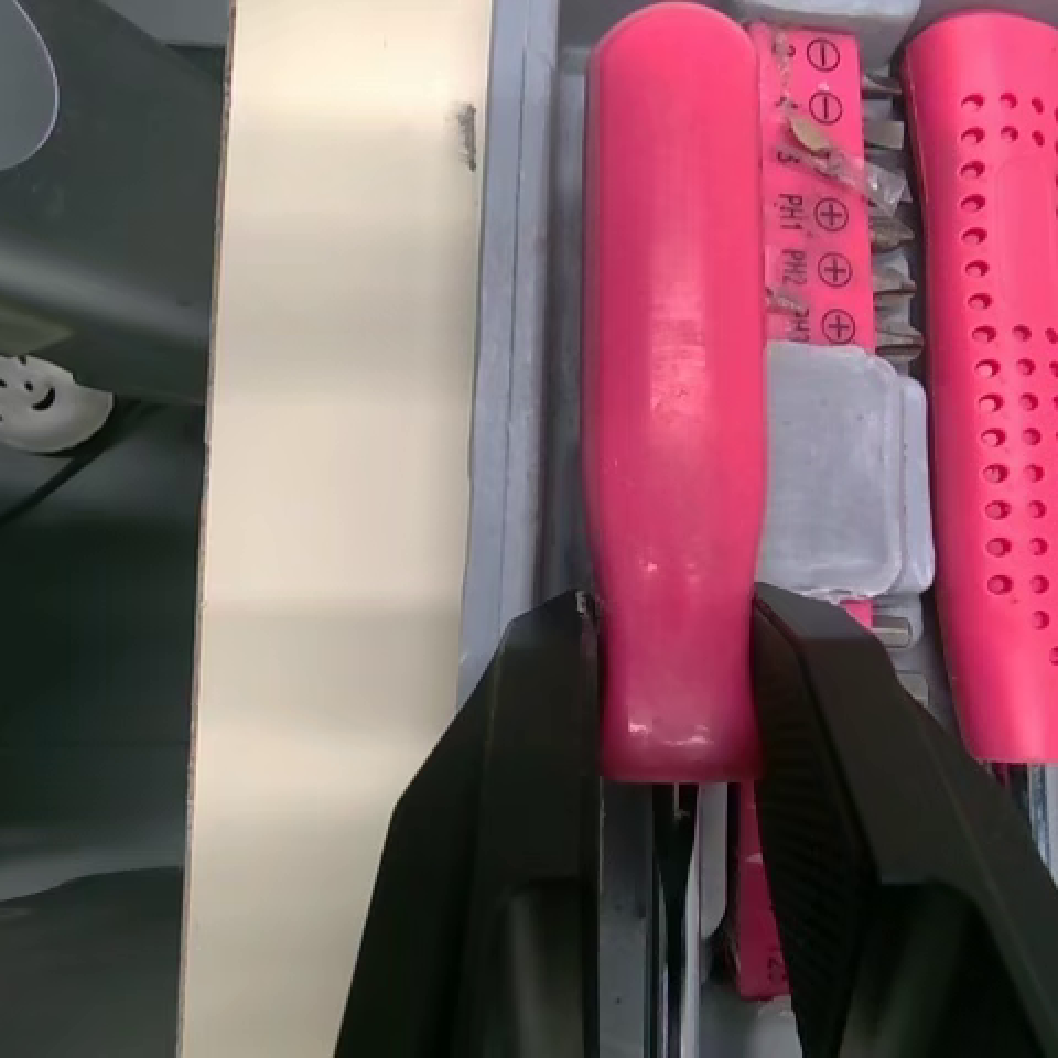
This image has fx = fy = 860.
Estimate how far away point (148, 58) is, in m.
0.222
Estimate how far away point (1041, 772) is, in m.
0.107
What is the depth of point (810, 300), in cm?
10.9
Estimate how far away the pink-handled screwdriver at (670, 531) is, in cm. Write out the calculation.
Real size ≈ 1.8 cm
Endpoints: (589, 531), (759, 531)
Apparent size = 759 − 589 = 170 px
Distance = focal length × real size ÷ apparent size = 860 × 1.8 ÷ 170 = 9.1 cm
